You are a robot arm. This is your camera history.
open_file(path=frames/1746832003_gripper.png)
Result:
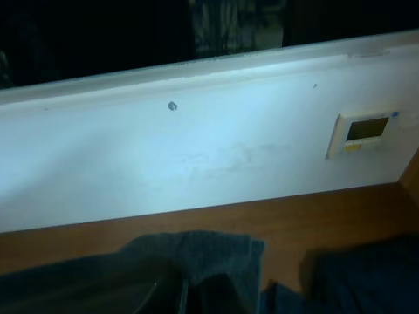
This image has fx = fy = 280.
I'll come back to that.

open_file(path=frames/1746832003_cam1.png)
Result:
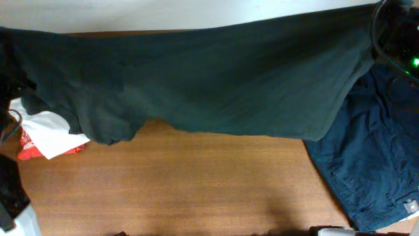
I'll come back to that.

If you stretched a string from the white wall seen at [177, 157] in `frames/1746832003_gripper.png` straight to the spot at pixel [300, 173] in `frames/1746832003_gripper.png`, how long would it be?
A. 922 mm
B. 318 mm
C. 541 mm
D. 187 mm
B
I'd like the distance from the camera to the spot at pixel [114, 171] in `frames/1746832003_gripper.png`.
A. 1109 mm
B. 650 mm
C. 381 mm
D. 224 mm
B
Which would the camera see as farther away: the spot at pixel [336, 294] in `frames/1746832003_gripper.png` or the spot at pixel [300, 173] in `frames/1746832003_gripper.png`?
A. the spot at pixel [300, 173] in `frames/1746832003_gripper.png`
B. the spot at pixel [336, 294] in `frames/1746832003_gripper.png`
A
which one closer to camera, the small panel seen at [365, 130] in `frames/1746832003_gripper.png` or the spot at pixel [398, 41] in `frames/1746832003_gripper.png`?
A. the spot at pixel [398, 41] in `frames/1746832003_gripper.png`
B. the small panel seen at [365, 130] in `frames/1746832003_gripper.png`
A
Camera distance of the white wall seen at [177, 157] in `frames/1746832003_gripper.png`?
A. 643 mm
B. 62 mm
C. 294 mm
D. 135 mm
A
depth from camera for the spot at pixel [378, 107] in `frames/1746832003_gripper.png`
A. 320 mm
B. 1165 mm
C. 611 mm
C
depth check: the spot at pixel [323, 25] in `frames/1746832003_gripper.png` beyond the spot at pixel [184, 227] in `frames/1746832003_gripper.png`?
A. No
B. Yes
A
